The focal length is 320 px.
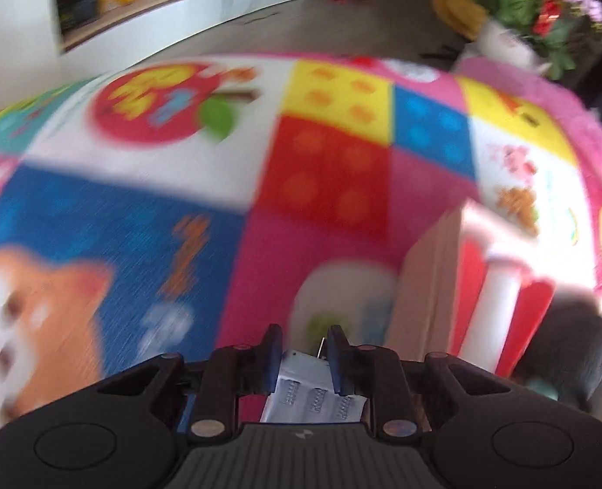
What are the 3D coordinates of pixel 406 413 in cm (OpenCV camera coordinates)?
(2.2, 3.5, 5.9)

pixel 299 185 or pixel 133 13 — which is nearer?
pixel 299 185

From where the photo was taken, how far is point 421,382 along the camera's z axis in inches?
3.33

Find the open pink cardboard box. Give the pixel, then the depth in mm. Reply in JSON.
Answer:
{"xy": [425, 292], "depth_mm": 158}

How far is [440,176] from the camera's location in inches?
10.29

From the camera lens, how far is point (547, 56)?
623 mm

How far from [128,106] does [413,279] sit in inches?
9.71

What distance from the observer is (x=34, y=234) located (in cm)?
16.0

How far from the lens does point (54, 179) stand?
0.180m

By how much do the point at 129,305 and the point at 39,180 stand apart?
12.6 cm

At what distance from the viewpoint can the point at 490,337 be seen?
136 mm

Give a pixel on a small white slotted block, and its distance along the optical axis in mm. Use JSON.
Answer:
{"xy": [308, 385], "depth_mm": 125}

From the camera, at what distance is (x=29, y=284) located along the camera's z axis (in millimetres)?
146

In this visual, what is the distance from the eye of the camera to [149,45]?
1.013m

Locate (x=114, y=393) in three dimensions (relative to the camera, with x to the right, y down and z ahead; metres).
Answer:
(-0.046, 0.036, 0.064)

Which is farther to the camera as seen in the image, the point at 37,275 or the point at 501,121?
the point at 501,121

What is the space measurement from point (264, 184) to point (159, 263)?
86 millimetres

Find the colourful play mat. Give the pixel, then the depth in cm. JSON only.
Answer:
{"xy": [134, 223], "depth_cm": 18.2}

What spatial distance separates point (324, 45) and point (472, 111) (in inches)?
53.19
